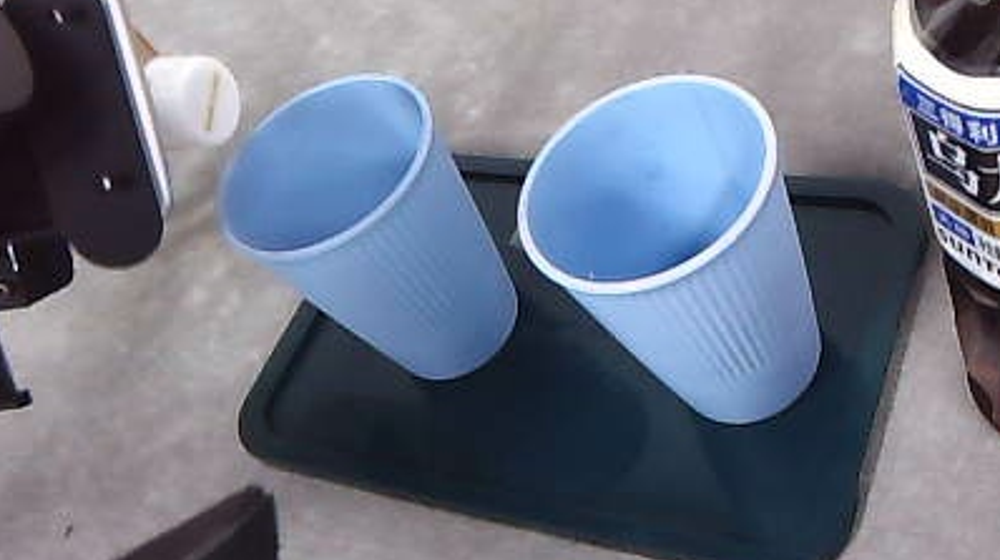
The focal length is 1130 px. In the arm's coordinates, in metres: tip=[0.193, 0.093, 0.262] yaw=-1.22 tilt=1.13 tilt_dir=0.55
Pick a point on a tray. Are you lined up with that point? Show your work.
Tray: pixel (584, 450)
Going straight down, the gripper lands: below the image
Offset right in the image: about -0.122 m
Offset up in the image: about 0.163 m
Image right, in the arm's axes = (cos(yaw), sin(yaw)) = (cos(-1.22), sin(-1.22)) = (0.344, -0.939)
Image up, in the arm's axes = (-sin(yaw), cos(yaw)) = (0.939, 0.344)
Move = offset right * image right + offset up * image up = -0.122 * (0.344, -0.939) + 0.163 * (0.939, 0.344) = (0.111, 0.171) m
Goal = tip + move = (0.193, 0.093) + (0.111, 0.171) = (0.304, 0.264) m
Length of the move = sqrt(0.111^2 + 0.171^2) = 0.204 m
Lined up (within 0.02 m)? 0.204 >= 0.02, so no
